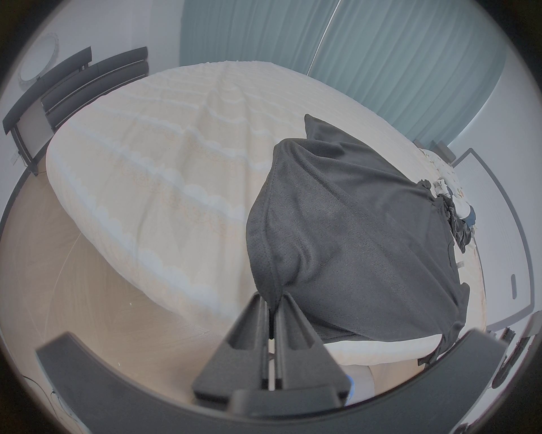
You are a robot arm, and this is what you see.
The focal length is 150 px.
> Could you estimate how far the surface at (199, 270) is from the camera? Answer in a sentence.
The distance between the camera and the surface at (199, 270) comes out to 4.2 in.
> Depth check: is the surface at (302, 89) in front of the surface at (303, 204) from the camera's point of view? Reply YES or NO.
NO
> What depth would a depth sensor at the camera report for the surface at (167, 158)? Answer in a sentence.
From the lens, the surface at (167, 158) is about 5.7 in away.
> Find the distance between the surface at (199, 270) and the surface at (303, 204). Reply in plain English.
Straight-line distance, the surface at (199, 270) to the surface at (303, 204): 4.8 in.
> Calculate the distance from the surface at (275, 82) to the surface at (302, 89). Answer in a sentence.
Taking depth into account, the surface at (275, 82) and the surface at (302, 89) are 4.5 in apart.
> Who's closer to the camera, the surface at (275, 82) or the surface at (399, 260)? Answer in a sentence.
From the camera's viewpoint, the closer of the surface at (275, 82) and the surface at (399, 260) is the surface at (399, 260).
